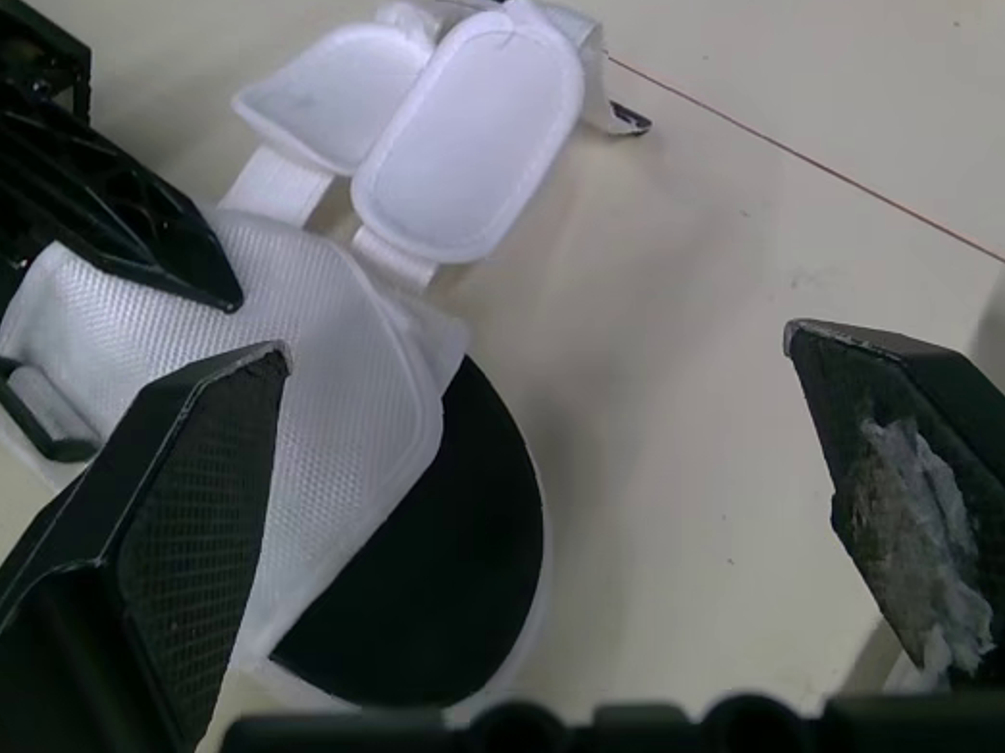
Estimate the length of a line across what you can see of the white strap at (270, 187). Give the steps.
Physical span ≈ 2.5 cm
Endpoints: (238, 174), (315, 206)
Apparent span = √((315 - 238)² + (206 - 174)²) = 83 px
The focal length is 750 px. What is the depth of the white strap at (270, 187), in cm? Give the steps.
Depth = focal length · physical span / apparent span = 750 · 2.5 / 83 = 22.6 cm
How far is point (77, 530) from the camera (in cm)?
6.1
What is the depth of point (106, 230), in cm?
16.6
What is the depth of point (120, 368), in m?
0.166
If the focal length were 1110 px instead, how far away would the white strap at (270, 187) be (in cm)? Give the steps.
Depth = focal length · physical span / apparent span = 1110 · 2.5 / 83 = 33.4 cm
